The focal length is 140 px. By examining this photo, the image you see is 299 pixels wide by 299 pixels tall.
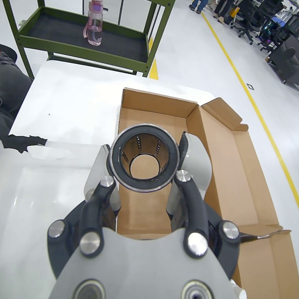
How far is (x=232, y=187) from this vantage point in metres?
0.341

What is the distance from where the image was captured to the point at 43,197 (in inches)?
10.70

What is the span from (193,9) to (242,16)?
1.164 meters

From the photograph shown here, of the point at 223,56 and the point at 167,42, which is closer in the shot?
the point at 167,42

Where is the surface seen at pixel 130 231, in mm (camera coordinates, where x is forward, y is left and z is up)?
(284, 38, -163)

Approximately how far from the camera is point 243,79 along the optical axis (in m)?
2.020

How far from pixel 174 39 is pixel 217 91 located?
102.5 cm

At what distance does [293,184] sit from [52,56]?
2.439 meters

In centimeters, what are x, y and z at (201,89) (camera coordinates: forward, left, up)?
(156.6, -57.2, 67.4)

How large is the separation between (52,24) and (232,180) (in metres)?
1.181

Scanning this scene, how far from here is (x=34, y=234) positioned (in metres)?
0.245

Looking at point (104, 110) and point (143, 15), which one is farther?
point (143, 15)

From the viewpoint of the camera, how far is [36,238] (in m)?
0.244

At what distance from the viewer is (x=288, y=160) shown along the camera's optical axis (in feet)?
4.972

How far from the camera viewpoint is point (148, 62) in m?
0.730

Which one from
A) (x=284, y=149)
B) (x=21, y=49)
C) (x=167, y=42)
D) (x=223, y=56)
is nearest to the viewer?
(x=21, y=49)

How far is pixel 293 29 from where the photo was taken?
2376 mm
